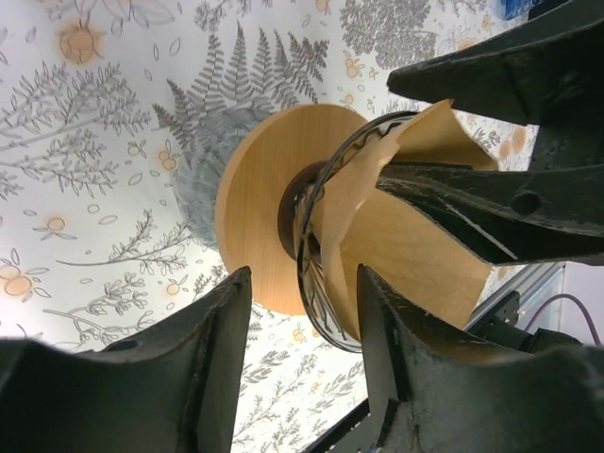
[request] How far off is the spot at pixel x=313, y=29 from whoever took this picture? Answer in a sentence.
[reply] The spot at pixel x=313, y=29 is at a depth of 0.298 metres.
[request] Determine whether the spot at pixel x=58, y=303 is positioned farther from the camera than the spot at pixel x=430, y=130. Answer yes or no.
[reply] Yes.
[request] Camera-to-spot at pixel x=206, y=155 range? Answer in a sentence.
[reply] The distance between the lens and the spot at pixel x=206, y=155 is 0.270 metres.
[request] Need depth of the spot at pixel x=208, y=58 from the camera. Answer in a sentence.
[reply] The distance between the camera and the spot at pixel x=208, y=58 comes out to 0.255 metres.
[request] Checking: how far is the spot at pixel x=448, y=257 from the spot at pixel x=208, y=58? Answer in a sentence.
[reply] Measured point to point, the spot at pixel x=448, y=257 and the spot at pixel x=208, y=58 are 0.205 metres apart.
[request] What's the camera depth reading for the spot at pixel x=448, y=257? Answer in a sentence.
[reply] The distance from the camera to the spot at pixel x=448, y=257 is 0.192 metres.
